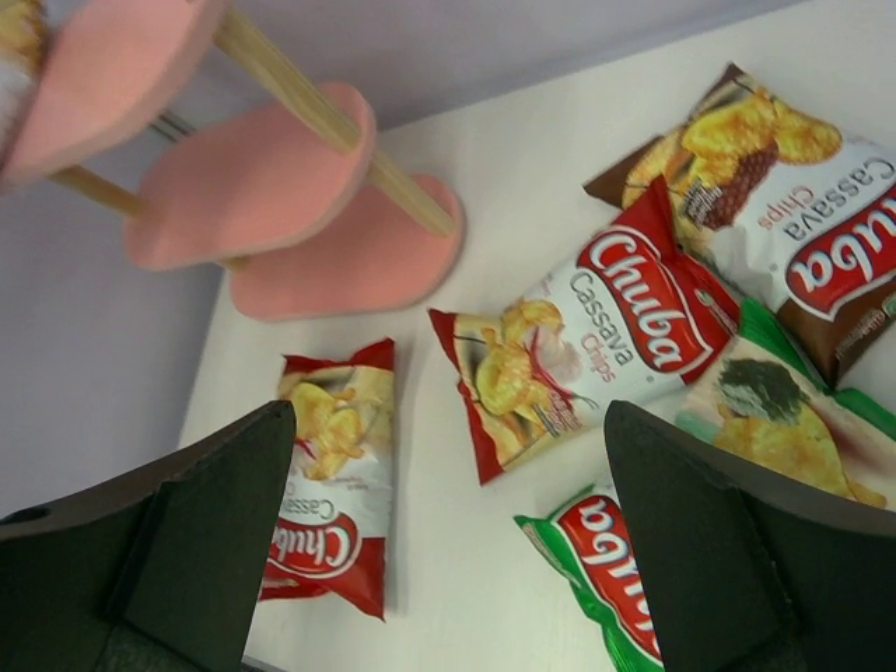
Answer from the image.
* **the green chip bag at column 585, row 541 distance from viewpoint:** 15.7 inches
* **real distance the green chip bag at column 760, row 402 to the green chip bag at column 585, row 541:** 6.1 inches
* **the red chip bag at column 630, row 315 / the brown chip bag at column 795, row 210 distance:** 5.4 inches
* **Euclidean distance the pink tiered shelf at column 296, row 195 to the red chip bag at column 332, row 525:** 12.7 inches
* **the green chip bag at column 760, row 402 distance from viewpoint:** 14.4 inches
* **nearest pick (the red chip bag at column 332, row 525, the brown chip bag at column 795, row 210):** the brown chip bag
